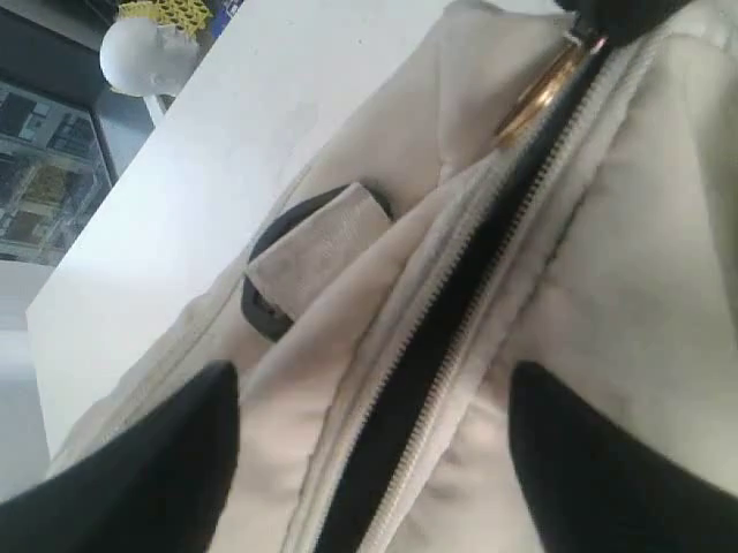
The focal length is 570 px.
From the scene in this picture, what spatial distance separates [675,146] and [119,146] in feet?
7.233

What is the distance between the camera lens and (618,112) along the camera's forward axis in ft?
0.376

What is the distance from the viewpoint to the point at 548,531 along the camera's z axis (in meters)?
0.097

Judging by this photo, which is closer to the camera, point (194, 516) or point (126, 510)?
point (126, 510)

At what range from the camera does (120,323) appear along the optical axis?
20.83 inches

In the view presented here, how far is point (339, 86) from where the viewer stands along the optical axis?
388mm

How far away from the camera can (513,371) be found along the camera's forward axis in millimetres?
115

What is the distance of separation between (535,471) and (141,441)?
0.219ft

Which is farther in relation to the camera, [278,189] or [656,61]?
[278,189]

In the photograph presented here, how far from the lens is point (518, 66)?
5.05 inches

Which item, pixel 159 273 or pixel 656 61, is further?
pixel 159 273

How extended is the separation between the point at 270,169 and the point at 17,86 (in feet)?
6.777

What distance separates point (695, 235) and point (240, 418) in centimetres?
10.0

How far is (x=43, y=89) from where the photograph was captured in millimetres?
2100

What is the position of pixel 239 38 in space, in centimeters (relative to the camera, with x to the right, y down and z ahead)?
(-10.7, -17.9, 48.1)

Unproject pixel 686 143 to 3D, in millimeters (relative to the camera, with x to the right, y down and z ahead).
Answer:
(64, -22, 115)

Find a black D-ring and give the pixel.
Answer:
(271,310)

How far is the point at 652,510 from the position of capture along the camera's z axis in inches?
2.67
